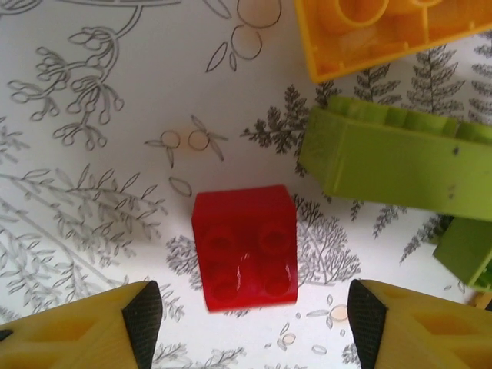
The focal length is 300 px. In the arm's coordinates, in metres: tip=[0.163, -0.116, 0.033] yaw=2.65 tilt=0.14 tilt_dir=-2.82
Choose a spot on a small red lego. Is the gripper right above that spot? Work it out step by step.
Small red lego: pixel (246, 246)
Spot straight below the gripper: (253, 288)
Offset right in the picture ≈ -0.002 m
Offset up in the picture ≈ 0.016 m
Picture right, in the arm's axes = (cos(yaw), sin(yaw)) = (cos(2.65), sin(2.65)) = (-0.882, 0.472)
Picture up, in the arm's axes = (-sin(yaw), cos(yaw)) = (-0.472, -0.882)
Move = offset right * picture right + offset up * picture up = -0.002 * (-0.882, 0.472) + 0.016 * (-0.472, -0.882) = (-0.006, -0.015) m
Target = tip + move = (0.163, -0.116) + (-0.006, -0.015) = (0.157, -0.131) m
Distance to move = sqrt((-0.006)^2 + (-0.015)^2) = 0.016 m
Lined up (within 0.02 m)? 0.016 < 0.02, so yes
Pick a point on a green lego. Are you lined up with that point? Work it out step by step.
Green lego: pixel (400, 161)
Spot straight below the gripper: (253, 288)
Offset right in the picture ≈ 0.035 m
Offset up in the picture ≈ 0.044 m
Picture right, in the arm's axes = (cos(yaw), sin(yaw)) = (cos(2.65), sin(2.65)) = (-0.882, 0.472)
Picture up, in the arm's axes = (-sin(yaw), cos(yaw)) = (-0.472, -0.882)
Move = offset right * picture right + offset up * picture up = 0.035 * (-0.882, 0.472) + 0.044 * (-0.472, -0.882) = (-0.052, -0.022) m
Target = tip + move = (0.163, -0.116) + (-0.052, -0.022) = (0.111, -0.138) m
Distance to move = sqrt((-0.052)^2 + (-0.022)^2) = 0.056 m
Lined up (within 0.02 m)? 0.056 >= 0.02, so no
